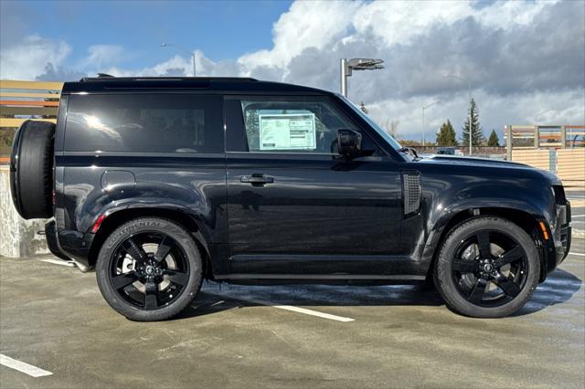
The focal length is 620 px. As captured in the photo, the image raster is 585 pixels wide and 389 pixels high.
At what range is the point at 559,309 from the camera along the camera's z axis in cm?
566

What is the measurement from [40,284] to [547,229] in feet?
17.6

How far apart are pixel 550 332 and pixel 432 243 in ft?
3.77

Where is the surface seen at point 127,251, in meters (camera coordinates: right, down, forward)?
(-1.41, 0.49, 5.26)

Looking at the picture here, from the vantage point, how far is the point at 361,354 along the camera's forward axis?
171 inches

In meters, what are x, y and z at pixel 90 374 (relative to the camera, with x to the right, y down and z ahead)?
(-1.31, 1.17, 3.98)

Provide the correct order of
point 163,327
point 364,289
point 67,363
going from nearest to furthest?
point 67,363, point 163,327, point 364,289

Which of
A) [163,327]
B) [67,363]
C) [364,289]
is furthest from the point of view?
[364,289]

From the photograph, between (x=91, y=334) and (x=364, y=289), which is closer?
(x=91, y=334)

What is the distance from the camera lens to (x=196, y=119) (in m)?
5.34

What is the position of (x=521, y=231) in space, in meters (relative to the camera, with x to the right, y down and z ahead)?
(1.97, 0.32, 5.29)

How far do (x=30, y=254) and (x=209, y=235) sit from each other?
486 centimetres

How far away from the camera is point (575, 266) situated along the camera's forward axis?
7.93 m

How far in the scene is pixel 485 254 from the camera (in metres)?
5.30

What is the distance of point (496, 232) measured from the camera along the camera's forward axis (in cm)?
529

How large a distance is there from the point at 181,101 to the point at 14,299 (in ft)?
9.17

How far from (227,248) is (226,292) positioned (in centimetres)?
138

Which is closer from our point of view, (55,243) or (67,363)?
(67,363)

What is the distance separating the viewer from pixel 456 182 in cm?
520

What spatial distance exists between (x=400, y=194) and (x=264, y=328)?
5.21ft

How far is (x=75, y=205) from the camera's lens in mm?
5176

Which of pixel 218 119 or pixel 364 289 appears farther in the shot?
pixel 364 289

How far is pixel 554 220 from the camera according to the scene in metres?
5.32
